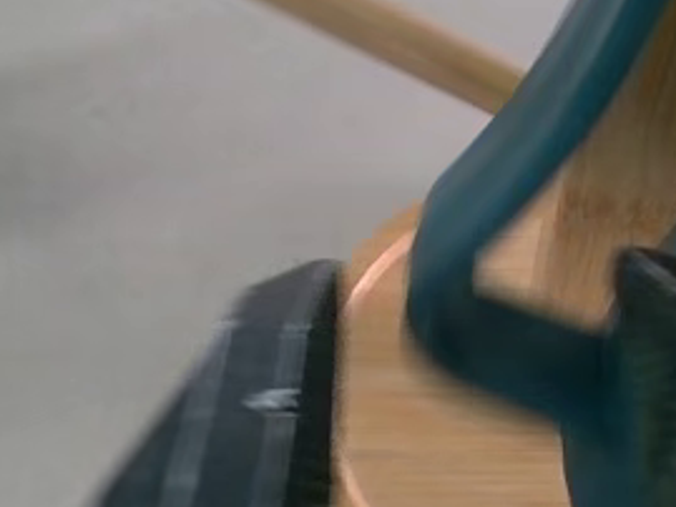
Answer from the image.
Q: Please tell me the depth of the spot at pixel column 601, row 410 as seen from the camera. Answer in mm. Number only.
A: 99
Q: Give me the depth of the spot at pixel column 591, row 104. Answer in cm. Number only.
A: 8.7
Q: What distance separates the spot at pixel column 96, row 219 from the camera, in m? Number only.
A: 0.276
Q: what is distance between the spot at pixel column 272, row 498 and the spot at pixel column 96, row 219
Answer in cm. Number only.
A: 21.8
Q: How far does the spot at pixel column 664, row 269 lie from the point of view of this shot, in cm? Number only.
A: 9.1
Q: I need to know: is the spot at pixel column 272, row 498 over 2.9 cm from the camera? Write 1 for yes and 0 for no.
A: 1
